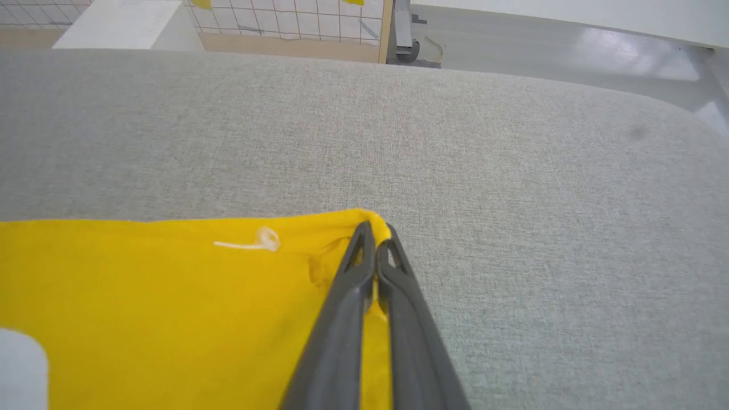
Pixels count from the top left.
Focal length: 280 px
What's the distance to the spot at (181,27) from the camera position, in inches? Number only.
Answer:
24.5
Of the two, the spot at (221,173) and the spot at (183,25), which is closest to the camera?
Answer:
spot at (221,173)
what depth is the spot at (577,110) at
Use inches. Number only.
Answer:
8.5
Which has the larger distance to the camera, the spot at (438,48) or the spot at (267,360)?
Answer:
spot at (438,48)
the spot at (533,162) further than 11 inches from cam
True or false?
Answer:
false
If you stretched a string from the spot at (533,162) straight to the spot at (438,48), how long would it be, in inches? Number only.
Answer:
29.5
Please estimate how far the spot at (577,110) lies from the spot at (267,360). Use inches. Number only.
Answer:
10.5
